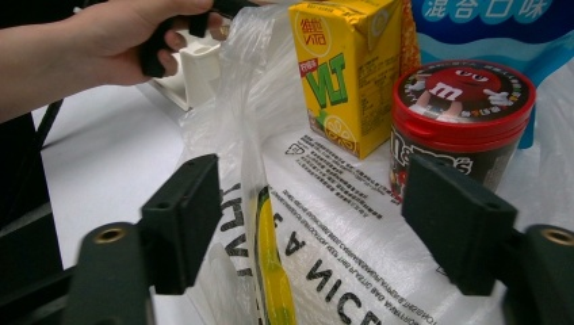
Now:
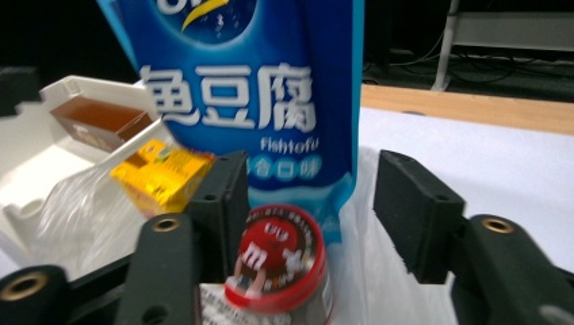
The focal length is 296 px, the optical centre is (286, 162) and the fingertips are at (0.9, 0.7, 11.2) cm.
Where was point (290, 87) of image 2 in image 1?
out of view
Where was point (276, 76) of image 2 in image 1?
out of view
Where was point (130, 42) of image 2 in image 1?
out of view
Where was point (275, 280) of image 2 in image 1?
[475, 111]
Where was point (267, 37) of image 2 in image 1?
out of view
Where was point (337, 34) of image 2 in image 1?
out of view
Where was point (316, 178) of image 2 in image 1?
[536, 22]
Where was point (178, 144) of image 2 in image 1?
out of view
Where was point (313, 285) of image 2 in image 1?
[517, 129]
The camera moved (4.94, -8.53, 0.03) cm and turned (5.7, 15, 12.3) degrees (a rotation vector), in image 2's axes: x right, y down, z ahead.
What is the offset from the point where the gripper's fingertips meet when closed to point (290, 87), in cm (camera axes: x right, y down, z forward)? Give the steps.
Match in image 1: out of view, so can't triangulate
Estimated depth ≈ 15.4 cm
Right of the camera = (x - centre x) · depth / focal length = (290 - 286) · 15.4 / 296 = 0.2 cm
Down from the camera = (y - centre y) · depth / focal length = (87 - 162) · 15.4 / 296 = -3.9 cm
From the fingertips = (right, down, depth) - fingertips = (0.2, -3.9, 15.4) - (0.9, 0.7, 11.2) = (-0.7, -4.6, 4.2) cm
Between the fingers? no
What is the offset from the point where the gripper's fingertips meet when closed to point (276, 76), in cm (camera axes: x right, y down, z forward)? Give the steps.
Match in image 1: out of view, so can't triangulate
Estimated depth ≈ 15.5 cm
Right of the camera = (x - centre x) · depth / focal length = (276 - 286) · 15.5 / 296 = -0.5 cm
Down from the camera = (y - centre y) · depth / focal length = (76 - 162) · 15.5 / 296 = -4.5 cm
From the fingertips = (right, down, depth) - fingertips = (-0.5, -4.5, 15.5) - (0.9, 0.7, 11.2) = (-1.4, -5.2, 4.3) cm
Between the fingers? no
